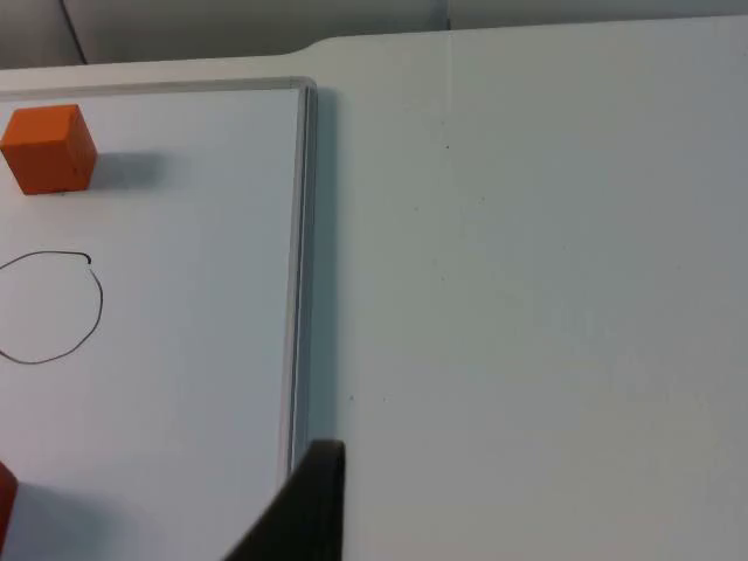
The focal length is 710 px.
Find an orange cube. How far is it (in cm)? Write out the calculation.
Location: (48, 149)
Edges: (44, 106), (51, 191)
Span in pixels = √((51 - 44)² + (191 - 106)²) = 85 px
Physical span ≈ 6.6 cm
Distance = focal length × physical span / span in pixels = 710 × 6.6 / 85 = 55.1 cm
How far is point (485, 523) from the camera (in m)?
0.389
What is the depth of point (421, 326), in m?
0.480
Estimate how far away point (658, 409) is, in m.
0.430
